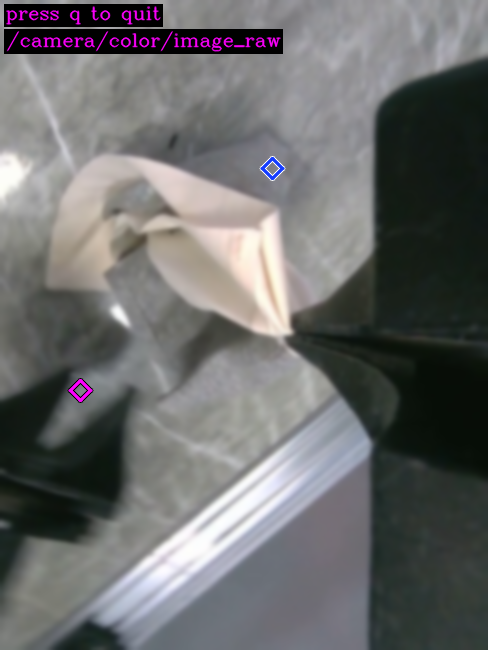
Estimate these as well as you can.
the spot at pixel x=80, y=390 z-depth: 14 inches
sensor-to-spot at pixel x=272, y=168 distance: 12 inches
